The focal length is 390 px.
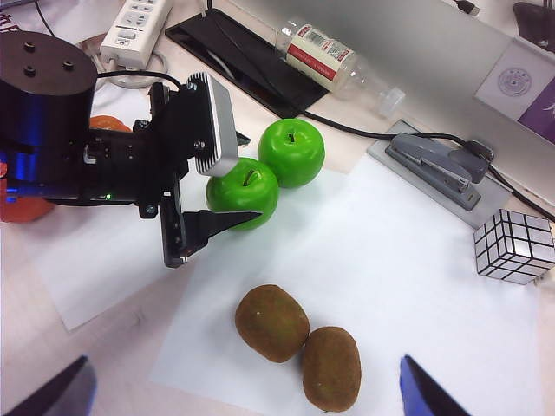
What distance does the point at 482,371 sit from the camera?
1.325 ft

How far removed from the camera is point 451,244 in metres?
0.48

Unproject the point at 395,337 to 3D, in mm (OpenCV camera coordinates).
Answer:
(118, 136, 412)

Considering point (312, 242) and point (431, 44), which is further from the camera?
point (431, 44)

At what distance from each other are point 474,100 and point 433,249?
205 mm

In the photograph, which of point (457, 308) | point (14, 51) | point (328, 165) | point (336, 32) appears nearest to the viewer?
point (14, 51)

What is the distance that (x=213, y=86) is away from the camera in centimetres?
27.1

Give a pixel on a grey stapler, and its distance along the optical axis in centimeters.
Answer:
[434,165], 50.9 centimeters

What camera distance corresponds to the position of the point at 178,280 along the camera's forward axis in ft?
1.37

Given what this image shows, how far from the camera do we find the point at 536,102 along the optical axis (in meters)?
0.46

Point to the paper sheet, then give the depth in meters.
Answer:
(389, 286), 0.443 meters

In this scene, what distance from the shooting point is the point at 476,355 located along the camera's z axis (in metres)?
0.41

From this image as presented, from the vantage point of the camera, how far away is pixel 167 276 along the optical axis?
1.372ft

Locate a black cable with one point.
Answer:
(346, 128)

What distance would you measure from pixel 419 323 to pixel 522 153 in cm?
27.1

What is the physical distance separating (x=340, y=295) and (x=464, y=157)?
0.762 feet

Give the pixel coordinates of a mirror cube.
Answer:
(514, 247)

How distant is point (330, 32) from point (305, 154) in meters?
0.27

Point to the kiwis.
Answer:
(271, 321)

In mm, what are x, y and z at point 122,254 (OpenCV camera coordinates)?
(-172, 51, 426)

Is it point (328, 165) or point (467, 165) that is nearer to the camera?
point (467, 165)

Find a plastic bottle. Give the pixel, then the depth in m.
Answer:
(334, 61), 0.558 m

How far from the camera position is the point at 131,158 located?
0.30 meters
